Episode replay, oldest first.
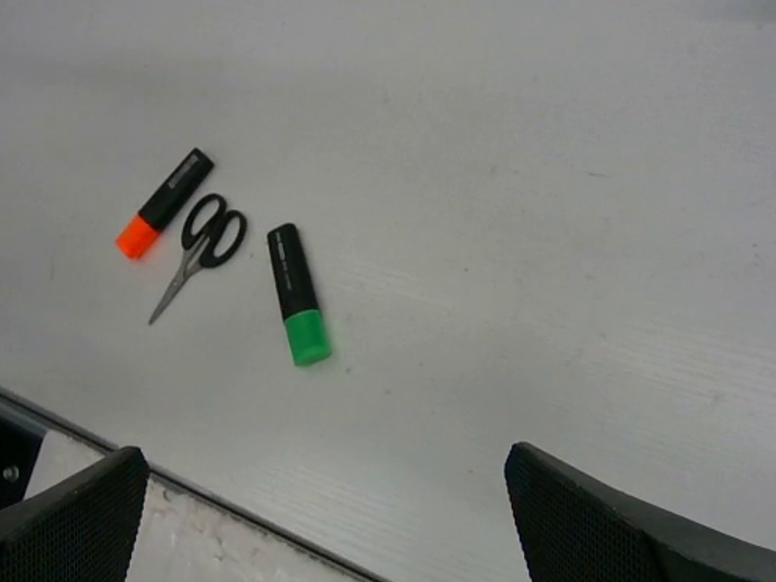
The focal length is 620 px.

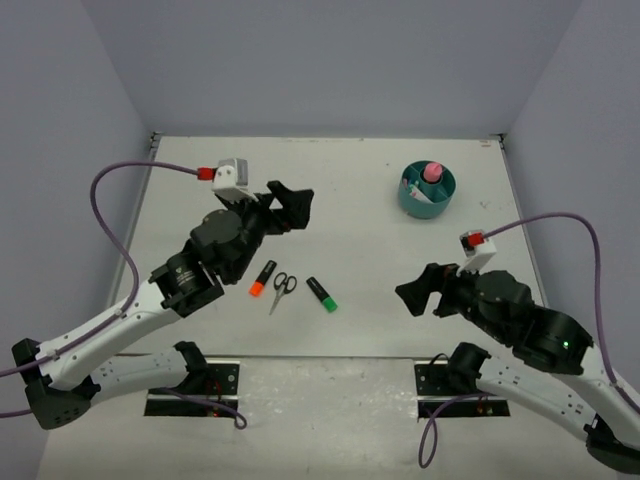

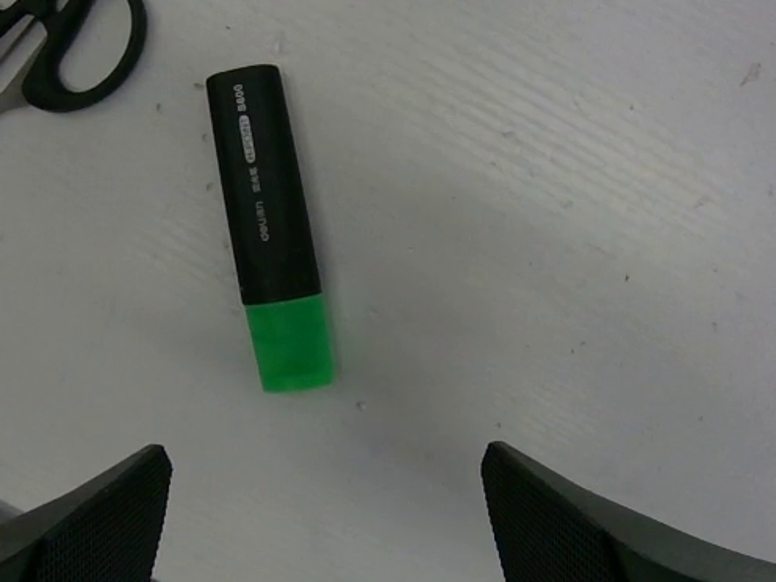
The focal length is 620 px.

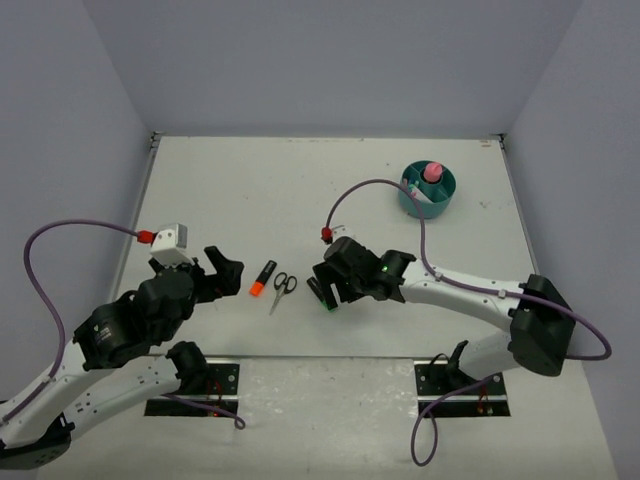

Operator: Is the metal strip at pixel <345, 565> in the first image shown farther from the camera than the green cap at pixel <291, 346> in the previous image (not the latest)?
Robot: Yes
